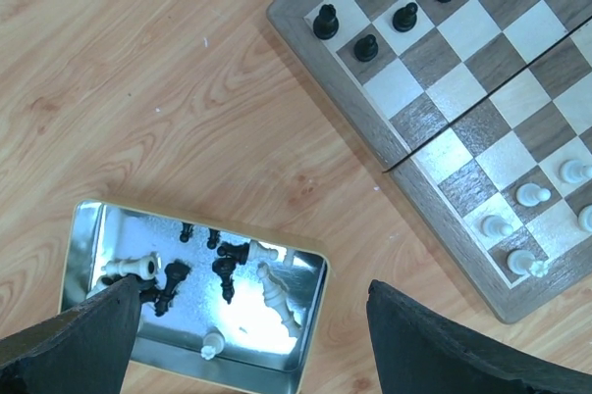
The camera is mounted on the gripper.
Operator: I need to line up with the board located at 591,87. How far sideways?
a) right: 22.3 centimeters
b) left: 22.3 centimeters
Robot: a
Operator: How far does the hand have to reach forward to get level with the board located at 591,87?
a) 34.9 centimeters
b) 17.5 centimeters
Robot: b
